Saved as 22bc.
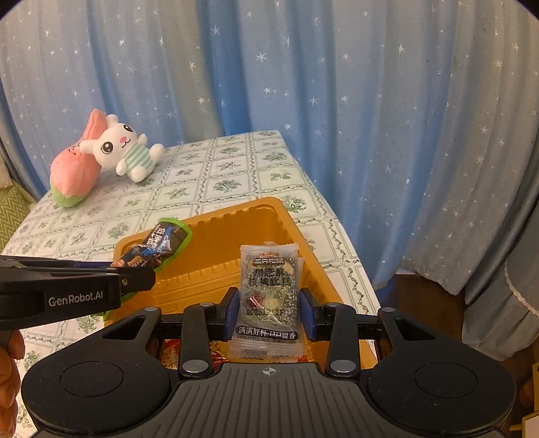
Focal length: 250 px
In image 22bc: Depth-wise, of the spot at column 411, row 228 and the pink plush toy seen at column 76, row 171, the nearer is the pink plush toy seen at column 76, row 171.
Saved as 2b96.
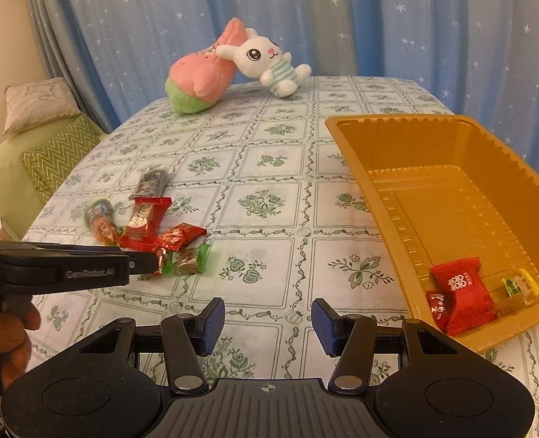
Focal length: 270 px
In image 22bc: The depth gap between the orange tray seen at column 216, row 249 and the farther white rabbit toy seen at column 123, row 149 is 15.7 cm.
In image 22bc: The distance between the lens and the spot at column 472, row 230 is 77.5 cm.
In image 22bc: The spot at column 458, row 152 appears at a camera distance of 66.4 cm.
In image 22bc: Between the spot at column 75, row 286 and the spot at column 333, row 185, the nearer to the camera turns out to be the spot at column 75, row 286.
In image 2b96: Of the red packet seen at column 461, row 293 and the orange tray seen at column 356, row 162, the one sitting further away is the orange tray.
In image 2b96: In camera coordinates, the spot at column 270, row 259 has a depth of 23.4 cm.
